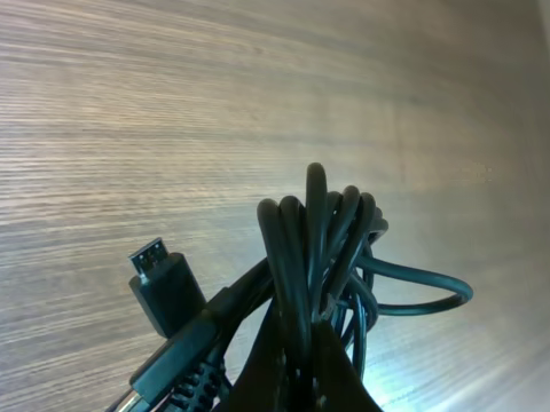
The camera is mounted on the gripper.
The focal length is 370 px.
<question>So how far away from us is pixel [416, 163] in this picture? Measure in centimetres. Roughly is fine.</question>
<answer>41cm</answer>
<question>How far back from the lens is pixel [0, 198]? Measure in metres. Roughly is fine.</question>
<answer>0.22m</answer>
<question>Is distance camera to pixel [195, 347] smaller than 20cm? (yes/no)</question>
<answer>yes</answer>
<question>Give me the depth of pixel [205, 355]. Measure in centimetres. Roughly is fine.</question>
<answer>9cm</answer>
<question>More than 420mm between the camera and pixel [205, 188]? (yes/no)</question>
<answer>no</answer>
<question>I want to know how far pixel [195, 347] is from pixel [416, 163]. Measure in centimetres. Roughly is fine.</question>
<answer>38cm</answer>
